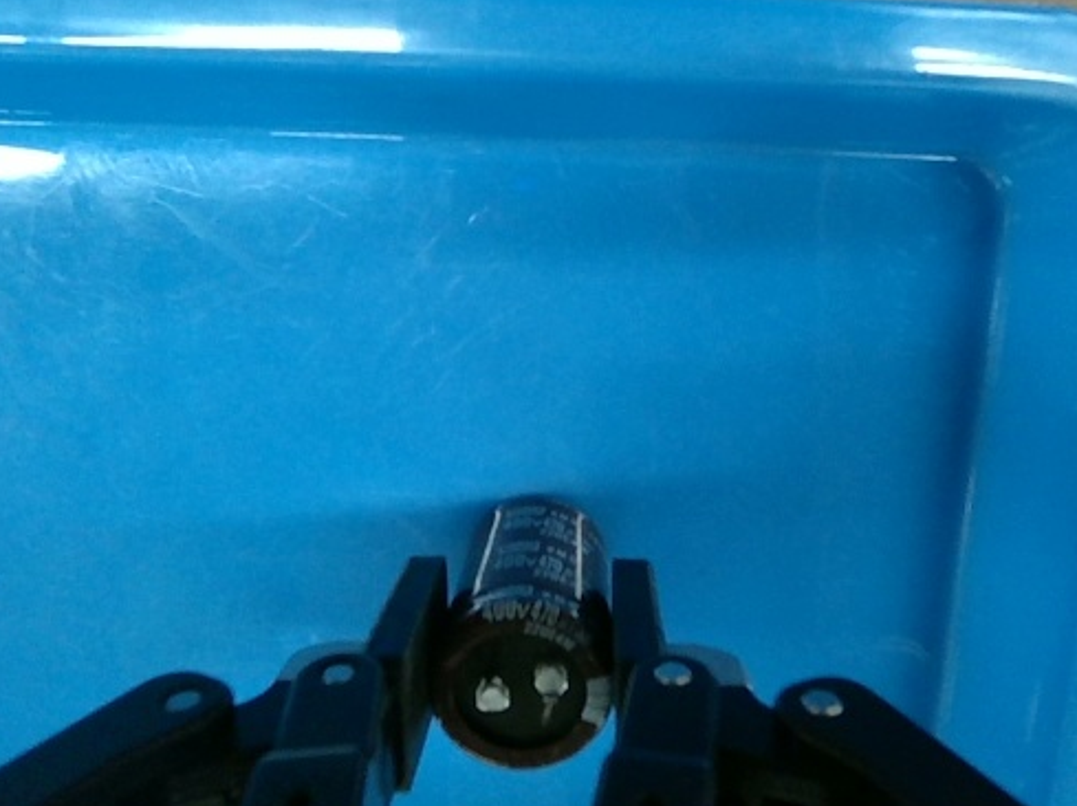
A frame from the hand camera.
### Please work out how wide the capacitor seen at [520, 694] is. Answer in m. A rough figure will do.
0.03 m.

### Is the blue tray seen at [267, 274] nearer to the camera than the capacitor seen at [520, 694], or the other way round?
The capacitor.

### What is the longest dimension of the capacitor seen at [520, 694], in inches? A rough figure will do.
2 in.

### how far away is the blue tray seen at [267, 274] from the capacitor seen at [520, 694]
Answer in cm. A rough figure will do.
9 cm.

